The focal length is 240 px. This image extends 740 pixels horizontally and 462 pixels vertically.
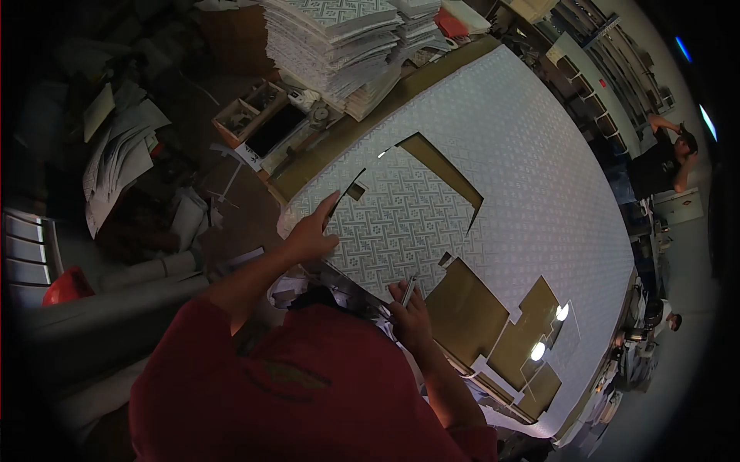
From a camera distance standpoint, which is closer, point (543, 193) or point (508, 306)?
point (508, 306)

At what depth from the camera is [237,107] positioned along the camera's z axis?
0.529m

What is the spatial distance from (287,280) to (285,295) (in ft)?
0.289

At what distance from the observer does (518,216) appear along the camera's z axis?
0.581m

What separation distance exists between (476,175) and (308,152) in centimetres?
43.6

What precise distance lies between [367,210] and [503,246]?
377 millimetres

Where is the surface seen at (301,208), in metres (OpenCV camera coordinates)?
(-0.139, -0.035, 0.491)

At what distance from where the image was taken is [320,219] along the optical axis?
1.391 feet

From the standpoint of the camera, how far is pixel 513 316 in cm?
53.0

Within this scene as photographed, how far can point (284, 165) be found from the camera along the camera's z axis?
523 millimetres

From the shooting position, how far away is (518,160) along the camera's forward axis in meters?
0.617

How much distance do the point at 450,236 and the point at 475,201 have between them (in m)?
0.127

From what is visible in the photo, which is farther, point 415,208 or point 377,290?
point 415,208

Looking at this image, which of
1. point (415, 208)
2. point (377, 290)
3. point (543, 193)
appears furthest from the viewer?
point (543, 193)

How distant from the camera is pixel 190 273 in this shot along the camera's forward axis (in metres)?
1.136

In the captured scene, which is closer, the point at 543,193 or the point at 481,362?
the point at 481,362

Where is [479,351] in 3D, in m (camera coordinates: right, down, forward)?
(0.292, 0.328, 0.498)

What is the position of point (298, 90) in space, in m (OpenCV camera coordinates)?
(-0.184, -0.368, 0.550)

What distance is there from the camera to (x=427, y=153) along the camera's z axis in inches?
22.20

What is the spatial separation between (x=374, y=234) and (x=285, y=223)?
0.655ft

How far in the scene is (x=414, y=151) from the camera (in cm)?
55.5

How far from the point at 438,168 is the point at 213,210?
4.610ft

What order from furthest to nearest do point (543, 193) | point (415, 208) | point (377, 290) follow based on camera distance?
point (543, 193) > point (415, 208) > point (377, 290)
